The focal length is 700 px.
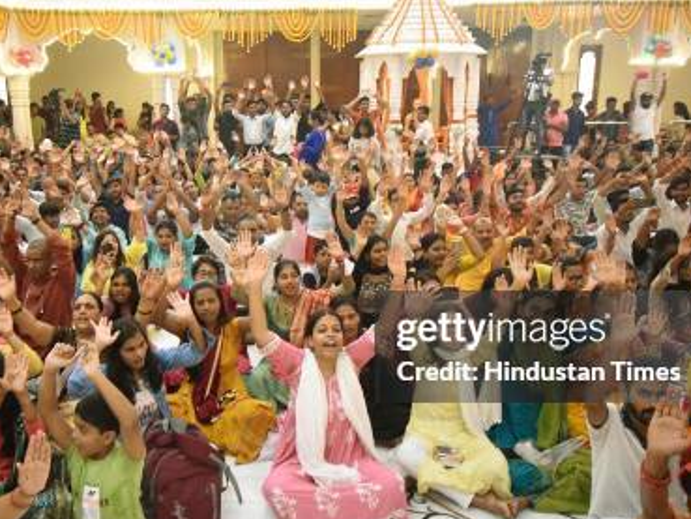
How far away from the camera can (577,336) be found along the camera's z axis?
3.38 meters

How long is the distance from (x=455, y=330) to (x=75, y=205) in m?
3.67

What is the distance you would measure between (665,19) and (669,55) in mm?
629

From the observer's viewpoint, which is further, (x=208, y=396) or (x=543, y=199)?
(x=543, y=199)

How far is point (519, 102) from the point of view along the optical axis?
1613cm

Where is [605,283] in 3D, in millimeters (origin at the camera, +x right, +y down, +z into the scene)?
(1123, 104, 3202)

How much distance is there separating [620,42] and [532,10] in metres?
3.92

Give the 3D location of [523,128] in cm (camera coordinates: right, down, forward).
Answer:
(300, -224, 1233)

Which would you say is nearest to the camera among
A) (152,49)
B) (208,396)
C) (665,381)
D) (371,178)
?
(665,381)

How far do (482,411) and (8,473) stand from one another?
201 cm

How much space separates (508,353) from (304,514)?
4.03ft

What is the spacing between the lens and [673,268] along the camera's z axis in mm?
3988

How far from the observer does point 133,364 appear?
2.72m

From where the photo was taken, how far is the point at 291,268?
12.3 ft

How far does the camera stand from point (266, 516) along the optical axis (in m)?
2.98

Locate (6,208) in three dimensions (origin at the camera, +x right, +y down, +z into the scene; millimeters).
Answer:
(-2177, -324, 4323)

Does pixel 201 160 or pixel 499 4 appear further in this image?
pixel 499 4

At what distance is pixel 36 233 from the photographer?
419 centimetres

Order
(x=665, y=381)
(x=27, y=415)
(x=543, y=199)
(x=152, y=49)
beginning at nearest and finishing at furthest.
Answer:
1. (x=27, y=415)
2. (x=665, y=381)
3. (x=543, y=199)
4. (x=152, y=49)

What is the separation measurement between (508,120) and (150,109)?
27.4ft

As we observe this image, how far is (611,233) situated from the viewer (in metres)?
4.83

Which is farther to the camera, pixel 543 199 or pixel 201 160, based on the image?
pixel 201 160

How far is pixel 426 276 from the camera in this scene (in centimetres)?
376
